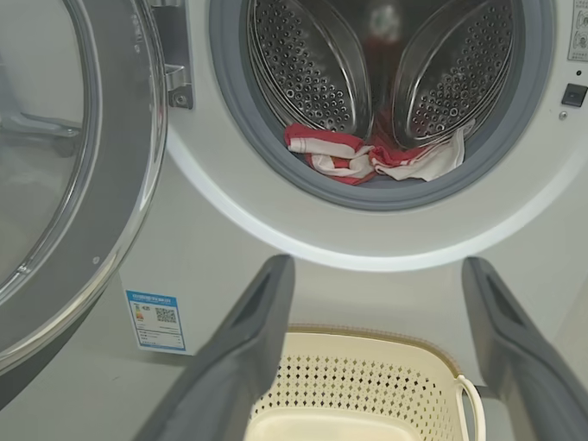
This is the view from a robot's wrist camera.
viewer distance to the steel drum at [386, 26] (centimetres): 46.4
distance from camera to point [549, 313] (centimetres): 50.5
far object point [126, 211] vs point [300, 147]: point [300, 147]
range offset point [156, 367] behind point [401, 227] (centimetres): 17.5
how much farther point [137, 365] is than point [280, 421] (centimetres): 9.3
